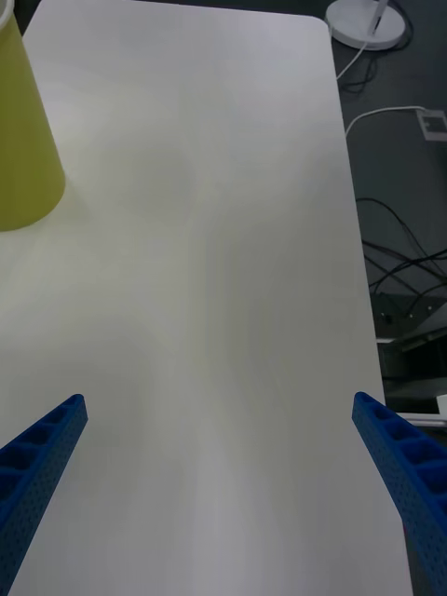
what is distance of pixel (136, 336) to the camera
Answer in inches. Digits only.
17.1
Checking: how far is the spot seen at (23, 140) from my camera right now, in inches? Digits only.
15.9
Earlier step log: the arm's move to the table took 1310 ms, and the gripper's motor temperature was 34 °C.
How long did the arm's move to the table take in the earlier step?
The arm's move to the table took 1310 ms.
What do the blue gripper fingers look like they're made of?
They look like they're made of blue plastic or a rubbery material.
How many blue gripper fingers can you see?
Two fingers.
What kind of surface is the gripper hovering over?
It is over a plain, smooth white tabletop.
